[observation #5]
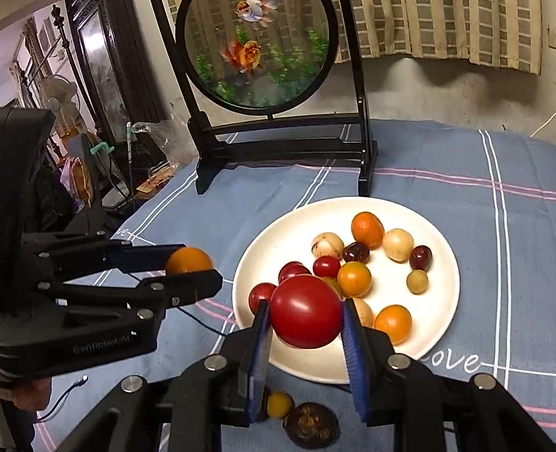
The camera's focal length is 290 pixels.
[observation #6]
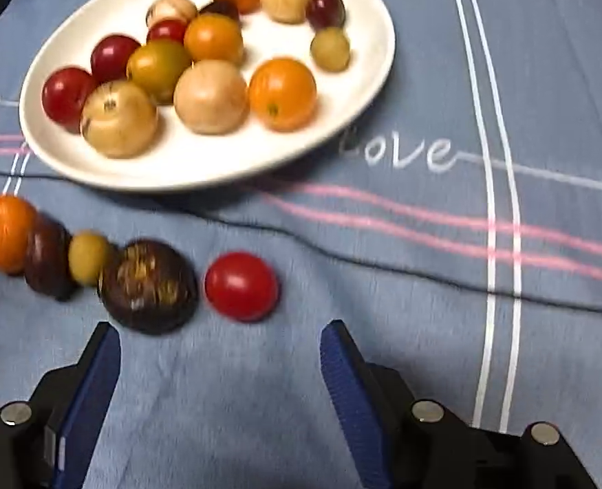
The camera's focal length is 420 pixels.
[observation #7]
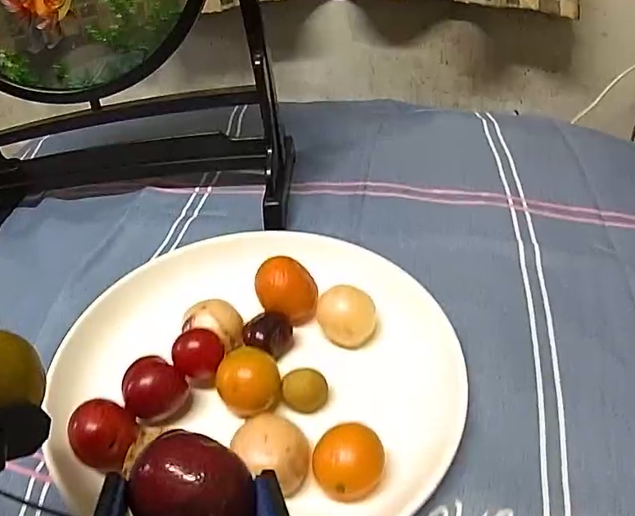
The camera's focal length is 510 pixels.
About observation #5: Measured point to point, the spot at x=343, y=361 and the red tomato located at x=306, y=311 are 19 cm apart.
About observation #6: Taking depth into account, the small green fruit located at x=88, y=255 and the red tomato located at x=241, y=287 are 8 cm apart.
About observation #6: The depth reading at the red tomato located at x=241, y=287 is 17 cm.
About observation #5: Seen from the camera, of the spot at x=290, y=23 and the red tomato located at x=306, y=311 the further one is the spot at x=290, y=23.
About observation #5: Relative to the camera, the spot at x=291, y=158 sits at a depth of 54 cm.
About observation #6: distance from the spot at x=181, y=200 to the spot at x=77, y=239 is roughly 6 cm
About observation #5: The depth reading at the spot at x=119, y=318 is 10 cm.
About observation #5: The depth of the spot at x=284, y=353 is 27 cm.
